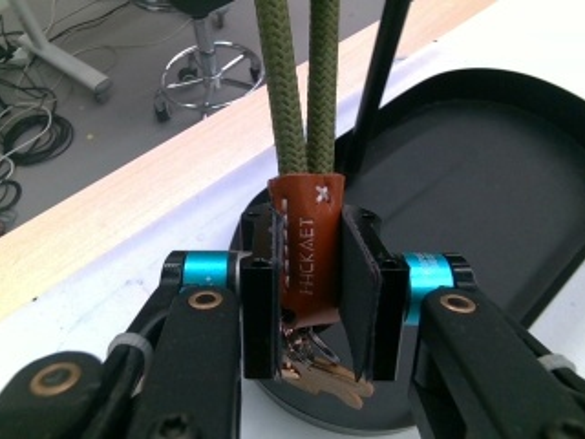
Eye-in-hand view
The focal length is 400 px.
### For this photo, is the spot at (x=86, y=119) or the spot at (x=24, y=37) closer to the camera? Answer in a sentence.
The spot at (x=86, y=119) is closer to the camera.

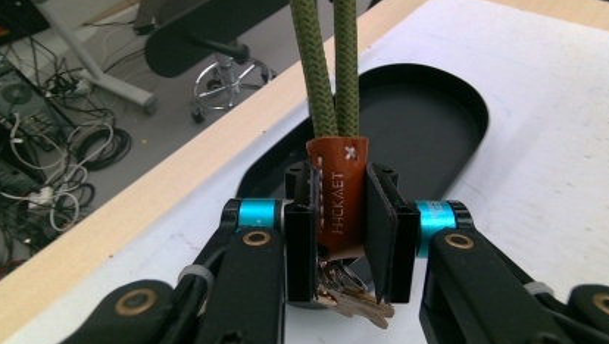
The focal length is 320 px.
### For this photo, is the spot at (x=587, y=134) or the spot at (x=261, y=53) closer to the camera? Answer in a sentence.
The spot at (x=587, y=134) is closer to the camera.

